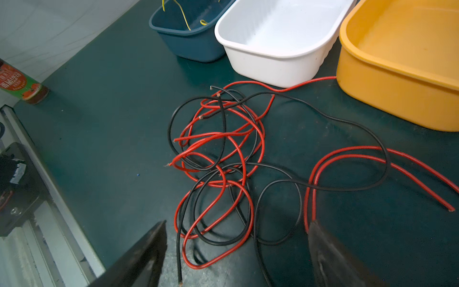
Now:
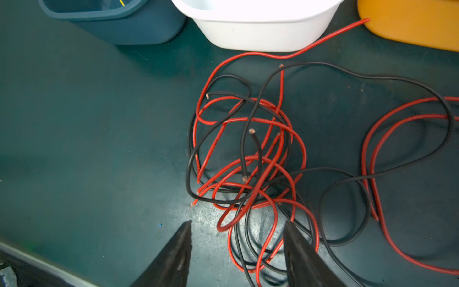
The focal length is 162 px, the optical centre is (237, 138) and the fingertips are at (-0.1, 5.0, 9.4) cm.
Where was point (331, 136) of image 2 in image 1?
[292, 151]
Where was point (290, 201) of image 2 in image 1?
[238, 185]
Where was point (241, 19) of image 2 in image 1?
[247, 50]
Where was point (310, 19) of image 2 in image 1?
[290, 60]
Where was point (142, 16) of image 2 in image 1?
[198, 39]
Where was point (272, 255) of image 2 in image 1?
[207, 227]
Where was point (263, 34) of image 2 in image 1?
[261, 66]
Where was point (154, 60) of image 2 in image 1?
[195, 72]
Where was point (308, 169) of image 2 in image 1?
[262, 164]
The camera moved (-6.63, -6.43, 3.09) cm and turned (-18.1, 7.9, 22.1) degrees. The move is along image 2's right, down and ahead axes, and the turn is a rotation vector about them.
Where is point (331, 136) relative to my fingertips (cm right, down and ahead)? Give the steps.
Match in image 1: (292, 151)
Lens distortion: small
Corrected for the turn = (292, 151) rotated by (18.1, -7.9, -22.1) degrees = (261, 83)
Parallax in x = 261 − 331 = -70 px
Pixels from centre = 261 − 237 = 24 px
Depth = (focal length × move right − pixels from centre × move ahead) / parallax = (162 × (-6.63) − 24 × 3.09) / (-70) = (-1074.06 − 74.16) / (-70) = -1148.22 / (-70) = 16.4 cm
Right of the camera = (x − centre x) × depth / focal length = (331 − 237) × 16.4 / 162 = 9.5 cm
Down from the camera = (y − centre y) × depth / focal length = (136 − 138) × 16.4 / 162 = -0.2 cm
Offset = (right, down, depth) − fingertips = (9.5, -0.2, 16.4) − (-0.1, 5.0, 9.4) = (9.6, -5.2, 7.0) cm
Between the fingers? no
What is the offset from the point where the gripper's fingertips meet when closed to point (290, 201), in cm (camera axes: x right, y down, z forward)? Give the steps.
Match in image 1: (238, 185)
Lens distortion: small
Corrected for the turn = (238, 185) rotated by (18.1, -7.9, -22.1) degrees = (224, 134)
Parallax in y = 134 − 201 = -67 px
Pixels from centre = 134 − 138 = -4 px
Depth = (focal length × move down − pixels from centre × move ahead) / parallax = (162 × (-6.43) − (-4) × 3.09) / (-67) = (-1041.66 − (-12.36)) / (-67) = -1029.3 / (-67) = 15.4 cm
Right of the camera ≈ 5.1 cm
Down from the camera ≈ 5.6 cm
Offset = (right, down, depth) − fingertips = (5.1, 5.6, 15.4) − (-0.1, 5.0, 9.4) = (5.2, 0.6, 6.0) cm
Between the fingers? no
